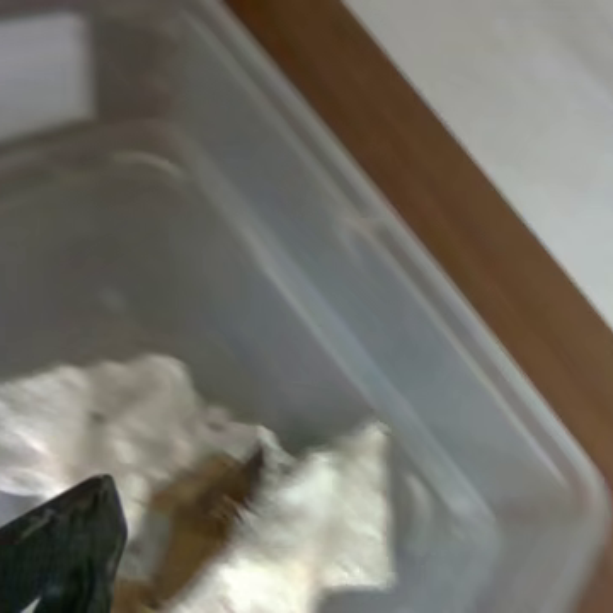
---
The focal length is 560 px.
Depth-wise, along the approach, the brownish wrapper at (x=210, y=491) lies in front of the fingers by 11.8 cm.
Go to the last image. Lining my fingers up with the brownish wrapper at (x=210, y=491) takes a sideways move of 8.0 cm left.
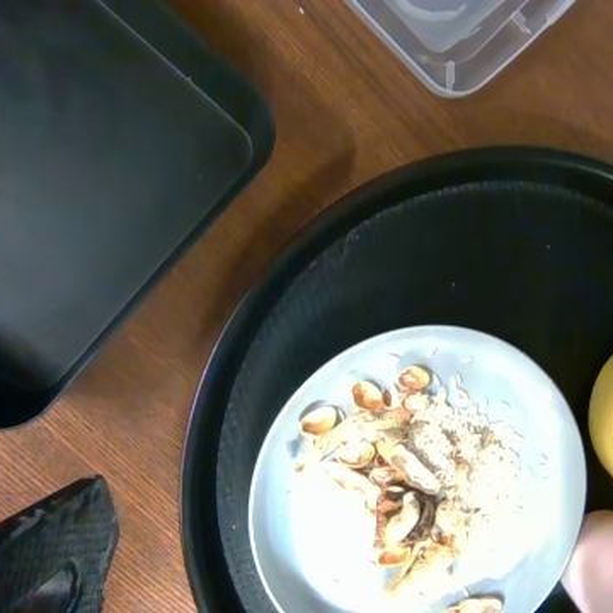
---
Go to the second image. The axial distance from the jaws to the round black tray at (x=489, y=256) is 22.6 cm.
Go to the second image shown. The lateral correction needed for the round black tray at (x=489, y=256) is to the right.
